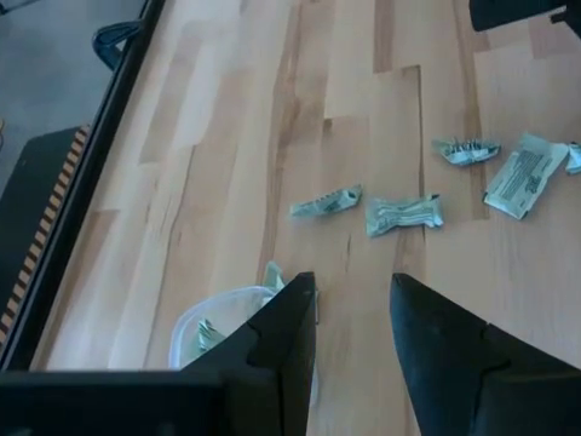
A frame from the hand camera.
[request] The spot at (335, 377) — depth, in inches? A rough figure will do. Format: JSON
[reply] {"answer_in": 10}
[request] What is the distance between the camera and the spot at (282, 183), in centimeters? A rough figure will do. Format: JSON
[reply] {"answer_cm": 34}
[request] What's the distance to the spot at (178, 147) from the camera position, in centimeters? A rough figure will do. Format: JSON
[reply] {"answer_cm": 42}
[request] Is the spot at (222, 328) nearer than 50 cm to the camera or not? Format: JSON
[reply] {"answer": true}
